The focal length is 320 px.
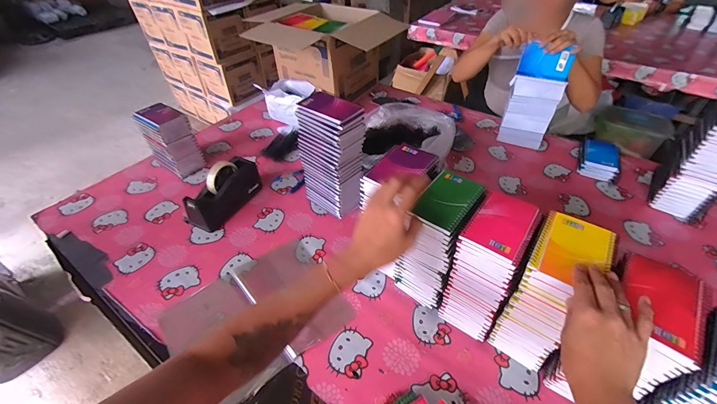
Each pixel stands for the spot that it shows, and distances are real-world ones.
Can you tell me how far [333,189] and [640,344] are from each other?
0.60 m

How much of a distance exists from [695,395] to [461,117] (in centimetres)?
102.0

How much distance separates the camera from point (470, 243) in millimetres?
481

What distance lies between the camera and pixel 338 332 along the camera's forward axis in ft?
2.06

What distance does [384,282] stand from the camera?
705mm

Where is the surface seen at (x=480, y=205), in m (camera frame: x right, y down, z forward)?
(0.202, 0.006, 0.528)

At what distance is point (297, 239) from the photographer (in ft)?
2.63

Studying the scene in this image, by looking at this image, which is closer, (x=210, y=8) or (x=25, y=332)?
(x=25, y=332)

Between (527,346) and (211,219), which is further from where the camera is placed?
(211,219)

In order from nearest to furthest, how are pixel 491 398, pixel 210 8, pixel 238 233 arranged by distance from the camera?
pixel 491 398
pixel 238 233
pixel 210 8

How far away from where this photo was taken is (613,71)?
167.4 centimetres

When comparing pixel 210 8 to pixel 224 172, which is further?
pixel 210 8

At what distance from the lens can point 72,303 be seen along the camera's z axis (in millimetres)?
1765

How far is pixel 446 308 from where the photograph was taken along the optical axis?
615mm

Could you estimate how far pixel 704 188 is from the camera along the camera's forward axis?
76.3cm

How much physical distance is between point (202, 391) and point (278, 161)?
78.6 centimetres

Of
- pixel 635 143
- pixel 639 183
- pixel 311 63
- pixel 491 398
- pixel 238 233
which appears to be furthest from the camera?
pixel 635 143

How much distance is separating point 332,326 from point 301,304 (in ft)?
0.86

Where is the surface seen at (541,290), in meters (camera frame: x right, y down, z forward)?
(0.261, 0.127, 0.453)

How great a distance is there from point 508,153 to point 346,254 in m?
0.86

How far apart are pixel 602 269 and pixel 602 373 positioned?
0.503 ft

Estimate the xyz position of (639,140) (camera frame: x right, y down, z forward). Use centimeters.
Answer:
(168.3, -36.6, 189.2)

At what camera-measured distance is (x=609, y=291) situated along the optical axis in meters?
0.37
